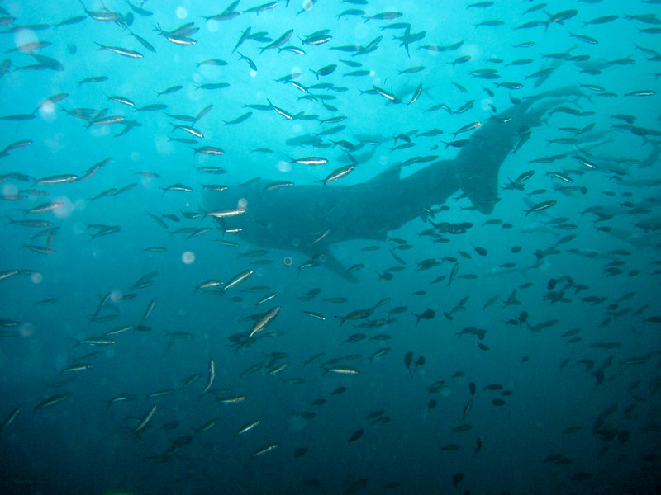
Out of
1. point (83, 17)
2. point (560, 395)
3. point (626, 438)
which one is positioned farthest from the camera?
point (560, 395)

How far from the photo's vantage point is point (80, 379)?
664 inches

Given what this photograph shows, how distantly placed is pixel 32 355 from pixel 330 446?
17.3m

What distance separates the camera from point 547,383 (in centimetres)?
2286

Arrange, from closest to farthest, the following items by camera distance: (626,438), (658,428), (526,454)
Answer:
(626,438), (658,428), (526,454)

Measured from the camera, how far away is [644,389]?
22750mm

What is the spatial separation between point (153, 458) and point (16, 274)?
5442 millimetres

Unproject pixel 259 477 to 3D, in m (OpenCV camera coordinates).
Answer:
(-3.17, 10.31, 13.85)

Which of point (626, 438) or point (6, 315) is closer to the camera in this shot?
point (626, 438)

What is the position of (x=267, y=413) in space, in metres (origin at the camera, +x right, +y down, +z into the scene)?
(-3.21, 8.46, 15.71)

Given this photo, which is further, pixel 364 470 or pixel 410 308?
pixel 410 308

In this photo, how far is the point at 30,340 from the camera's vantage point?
57.9ft

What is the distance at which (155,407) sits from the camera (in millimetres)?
6590

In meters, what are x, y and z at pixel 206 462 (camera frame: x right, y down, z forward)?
(-5.69, 9.84, 14.13)

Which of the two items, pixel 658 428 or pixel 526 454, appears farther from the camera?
pixel 526 454

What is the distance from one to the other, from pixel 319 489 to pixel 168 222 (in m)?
20.4

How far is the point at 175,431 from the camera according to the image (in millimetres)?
15133

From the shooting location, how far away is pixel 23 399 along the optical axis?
16.2m

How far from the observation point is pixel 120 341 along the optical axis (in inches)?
700

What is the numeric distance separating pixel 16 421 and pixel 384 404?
19081 millimetres

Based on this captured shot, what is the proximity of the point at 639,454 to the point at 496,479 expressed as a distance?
8.70 m

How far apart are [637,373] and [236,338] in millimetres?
32193

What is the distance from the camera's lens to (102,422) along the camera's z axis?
15.4m
